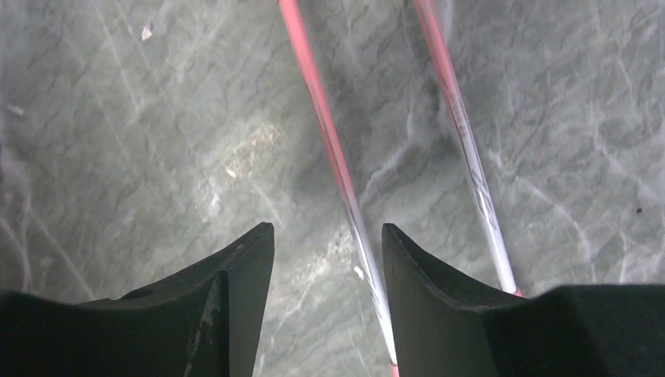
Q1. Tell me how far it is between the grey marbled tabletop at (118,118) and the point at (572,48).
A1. 8.2 in

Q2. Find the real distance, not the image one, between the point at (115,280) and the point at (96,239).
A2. 1.0 in

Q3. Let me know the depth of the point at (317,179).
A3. 6.7 in

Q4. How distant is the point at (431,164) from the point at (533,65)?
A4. 2.4 in

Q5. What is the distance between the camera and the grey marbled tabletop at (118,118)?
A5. 6.4 in

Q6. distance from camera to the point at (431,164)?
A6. 6.5 in

